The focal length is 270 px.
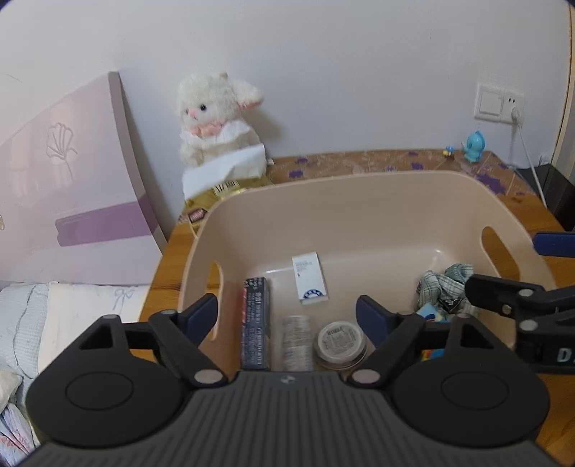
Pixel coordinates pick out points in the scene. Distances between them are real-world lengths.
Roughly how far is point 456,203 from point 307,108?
14.02 inches

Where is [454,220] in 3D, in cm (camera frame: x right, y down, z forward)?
(20.2, -1.9, 28.2)

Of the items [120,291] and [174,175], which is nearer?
[174,175]

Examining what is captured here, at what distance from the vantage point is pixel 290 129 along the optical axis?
530 mm

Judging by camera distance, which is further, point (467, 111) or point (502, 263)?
point (467, 111)

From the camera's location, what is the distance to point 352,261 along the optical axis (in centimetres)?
32.9

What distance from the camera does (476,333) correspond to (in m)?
0.075

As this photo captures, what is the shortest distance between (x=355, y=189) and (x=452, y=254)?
0.531 feet

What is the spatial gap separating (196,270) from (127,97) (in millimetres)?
496

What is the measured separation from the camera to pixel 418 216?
29.3 cm

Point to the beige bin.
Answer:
[377, 200]

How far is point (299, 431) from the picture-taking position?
0.043 meters

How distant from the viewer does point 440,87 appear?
445mm

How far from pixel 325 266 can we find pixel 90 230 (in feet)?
2.034

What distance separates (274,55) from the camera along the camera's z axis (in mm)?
424

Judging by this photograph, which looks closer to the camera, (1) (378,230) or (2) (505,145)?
(1) (378,230)

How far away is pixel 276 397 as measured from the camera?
53 mm

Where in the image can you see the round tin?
[340, 341]

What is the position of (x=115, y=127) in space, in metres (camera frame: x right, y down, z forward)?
(-0.355, -0.223, 0.436)
